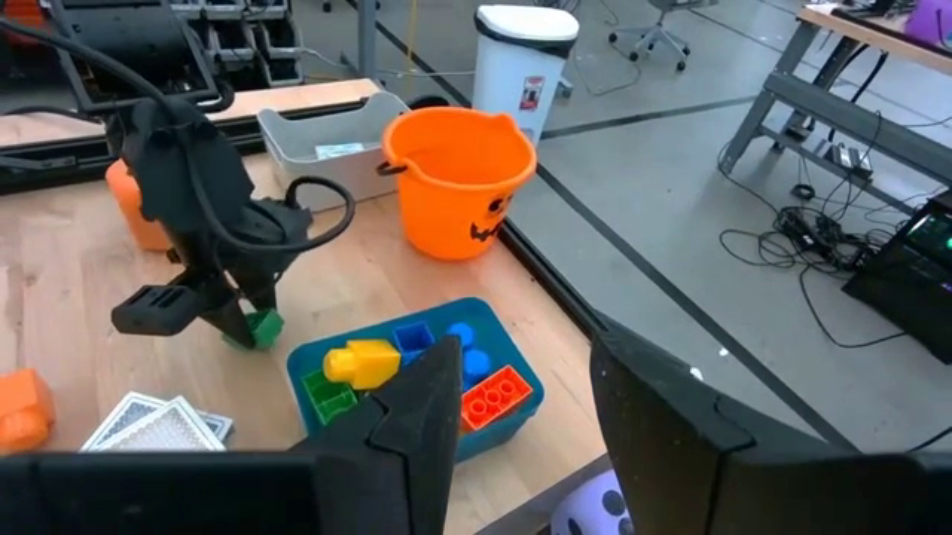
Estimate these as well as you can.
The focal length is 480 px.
How much further along its pointing direction must the tool tip go to reach the level of the blue tray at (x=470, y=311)?
0.321m

Relative to the TCP, is the blue tray off to the right?
Nope

